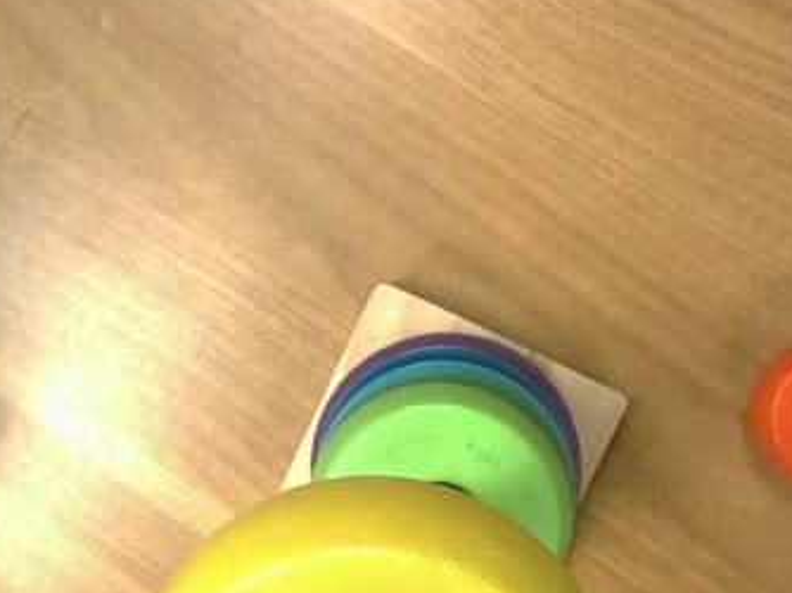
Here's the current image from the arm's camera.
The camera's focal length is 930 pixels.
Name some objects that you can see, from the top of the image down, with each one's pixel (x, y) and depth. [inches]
square wooden base: [392, 314], 10.9 in
blue ring: [444, 364], 9.0 in
green ring: [477, 442], 7.1 in

